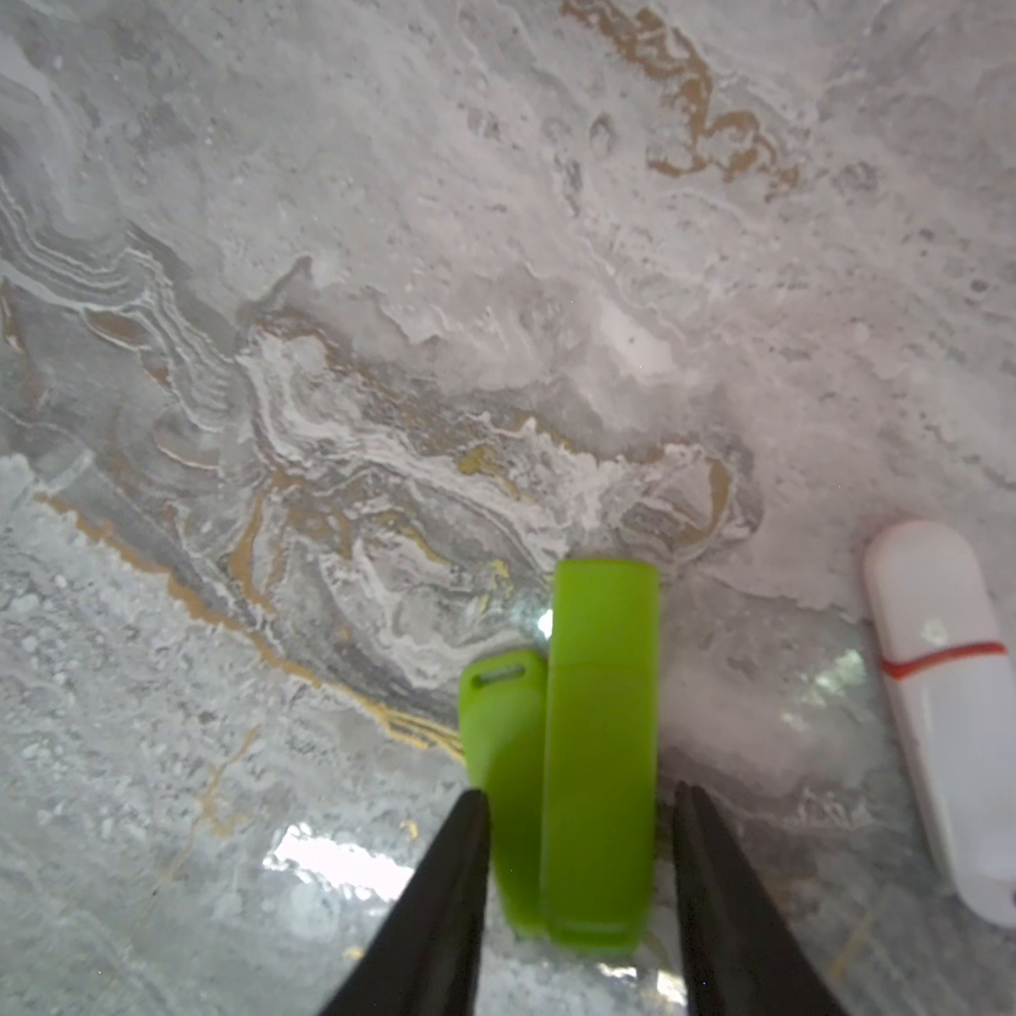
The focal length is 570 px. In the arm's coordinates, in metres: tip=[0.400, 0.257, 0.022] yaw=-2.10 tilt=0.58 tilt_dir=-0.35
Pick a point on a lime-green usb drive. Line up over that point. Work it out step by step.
Lime-green usb drive: pixel (599, 756)
Going straight down, the gripper lands at: (580, 823)
Offset right in the image ≈ 0.003 m
Offset up in the image ≈ 0.012 m
Image right, in the arm's axes = (cos(yaw), sin(yaw)) = (cos(-2.10), sin(-2.10)) = (-0.505, -0.863)
Image up, in the arm's axes = (-sin(yaw), cos(yaw)) = (0.863, -0.505)
Move = offset right × image right + offset up × image up = 0.003 × (-0.505, -0.863) + 0.012 × (0.863, -0.505) = (0.009, -0.009) m
Target = tip + move = (0.400, 0.257) + (0.009, -0.009) = (0.409, 0.248) m
Length of the move = √(0.009² + (-0.009)²) = 0.013 m
Lined up before moving (within 0.02 m)? 0.013 < 0.02, so yes
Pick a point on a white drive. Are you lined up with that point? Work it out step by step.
White drive: pixel (963, 712)
Going straight down, the gripper lands at: (580, 823)
Offset right in the image ≈ 0.059 m
Offset up in the image ≈ 0.020 m
Image right, in the arm's axes = (cos(yaw), sin(yaw)) = (cos(-2.10), sin(-2.10)) = (-0.505, -0.863)
Image up, in the arm's axes = (-sin(yaw), cos(yaw)) = (0.863, -0.505)
Move = offset right × image right + offset up × image up = 0.059 × (-0.505, -0.863) + 0.020 × (0.863, -0.505) = (-0.013, -0.061) m
Target = tip + move = (0.400, 0.257) + (-0.013, -0.061) = (0.387, 0.196) m
Length of the move = √((-0.013)² + (-0.061)²) = 0.062 m
Lined up (within 0.02 m)? 0.062 ≥ 0.02, so no
